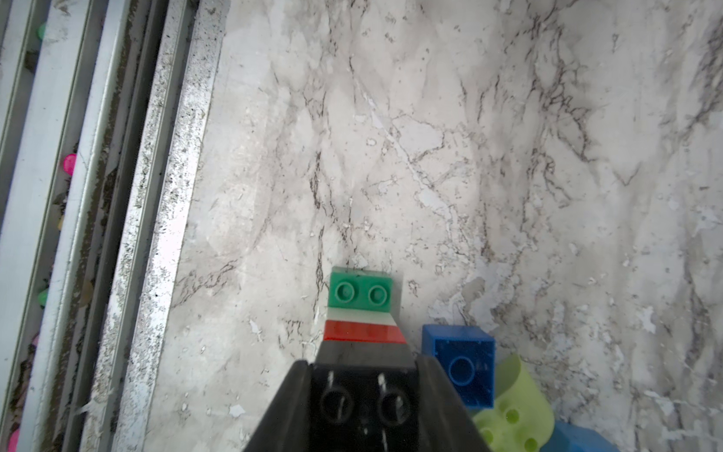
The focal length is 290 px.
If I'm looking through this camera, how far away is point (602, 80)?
177 millimeters, roughly.
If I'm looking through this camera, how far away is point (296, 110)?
167 millimeters, roughly.
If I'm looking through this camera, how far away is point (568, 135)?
176 millimeters, roughly.
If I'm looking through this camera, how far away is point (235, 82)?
165 millimeters, roughly.
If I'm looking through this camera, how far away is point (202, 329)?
164 millimeters, roughly.
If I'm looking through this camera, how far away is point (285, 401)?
66 millimeters, roughly.
